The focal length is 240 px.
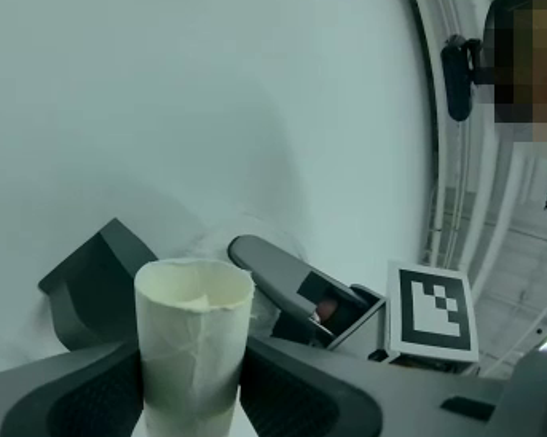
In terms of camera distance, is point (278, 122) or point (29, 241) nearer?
point (29, 241)

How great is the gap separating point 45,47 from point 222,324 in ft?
0.77

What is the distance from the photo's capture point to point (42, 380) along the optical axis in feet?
0.11

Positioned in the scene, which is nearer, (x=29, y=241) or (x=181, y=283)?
(x=181, y=283)

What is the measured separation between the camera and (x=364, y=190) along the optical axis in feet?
2.02

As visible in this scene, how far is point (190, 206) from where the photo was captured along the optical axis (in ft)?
0.81

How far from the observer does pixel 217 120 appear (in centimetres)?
25.2

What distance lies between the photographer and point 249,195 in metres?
0.31

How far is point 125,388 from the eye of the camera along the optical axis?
5.9 centimetres

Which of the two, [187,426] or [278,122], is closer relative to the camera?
[187,426]

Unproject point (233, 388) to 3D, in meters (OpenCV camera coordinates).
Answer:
(-0.011, 0.066, 0.082)

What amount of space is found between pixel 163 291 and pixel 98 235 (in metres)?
0.15

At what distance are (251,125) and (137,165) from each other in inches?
6.01

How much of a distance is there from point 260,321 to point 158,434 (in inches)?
4.57

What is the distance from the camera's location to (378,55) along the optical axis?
59.5 centimetres

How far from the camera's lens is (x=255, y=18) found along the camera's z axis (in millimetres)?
267

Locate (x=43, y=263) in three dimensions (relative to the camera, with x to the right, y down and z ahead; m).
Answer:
(-0.188, 0.039, 0.138)
